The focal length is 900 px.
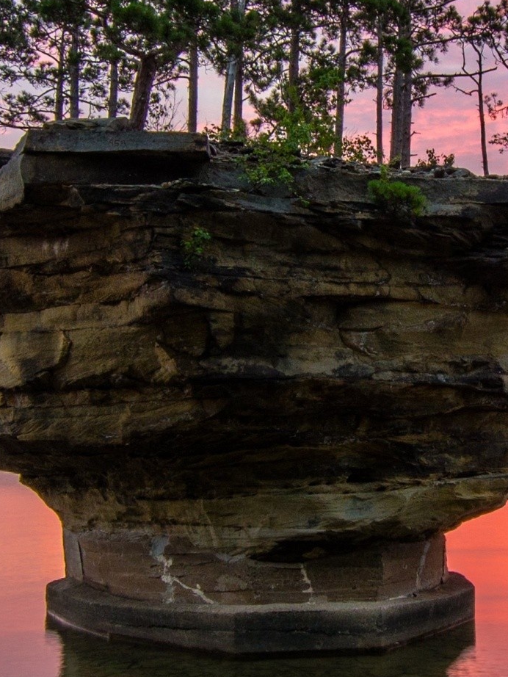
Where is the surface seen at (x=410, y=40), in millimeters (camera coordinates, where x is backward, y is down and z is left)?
(-22476, -7661, -4005)

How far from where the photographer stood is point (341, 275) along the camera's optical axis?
14.2m

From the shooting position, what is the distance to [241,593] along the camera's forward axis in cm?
1660

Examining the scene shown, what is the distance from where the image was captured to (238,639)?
16.0 meters

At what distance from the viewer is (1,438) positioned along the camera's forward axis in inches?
675

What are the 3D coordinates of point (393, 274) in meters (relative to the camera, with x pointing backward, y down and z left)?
(-14.44, -1.05, -2.26)

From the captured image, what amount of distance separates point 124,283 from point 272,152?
2.95 meters

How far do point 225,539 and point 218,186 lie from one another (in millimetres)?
6702

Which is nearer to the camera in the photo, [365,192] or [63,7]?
[365,192]

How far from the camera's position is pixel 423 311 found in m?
14.8

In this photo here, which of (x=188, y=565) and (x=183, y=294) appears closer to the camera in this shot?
(x=183, y=294)

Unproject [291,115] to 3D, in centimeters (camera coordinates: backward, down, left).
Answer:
(-1405, -351, -59)

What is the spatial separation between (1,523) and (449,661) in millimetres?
37732

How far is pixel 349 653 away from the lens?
1606 centimetres

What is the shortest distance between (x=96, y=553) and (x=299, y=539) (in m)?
4.81

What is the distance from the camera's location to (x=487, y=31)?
2258cm

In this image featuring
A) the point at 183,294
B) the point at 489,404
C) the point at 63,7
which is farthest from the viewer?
the point at 63,7

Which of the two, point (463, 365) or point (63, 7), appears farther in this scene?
point (63, 7)

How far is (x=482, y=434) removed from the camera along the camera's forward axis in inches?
650

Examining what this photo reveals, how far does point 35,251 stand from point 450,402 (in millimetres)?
7280

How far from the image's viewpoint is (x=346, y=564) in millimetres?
16829

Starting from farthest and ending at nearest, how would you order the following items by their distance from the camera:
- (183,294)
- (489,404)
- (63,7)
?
(63,7), (489,404), (183,294)

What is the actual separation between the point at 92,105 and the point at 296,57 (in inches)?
233
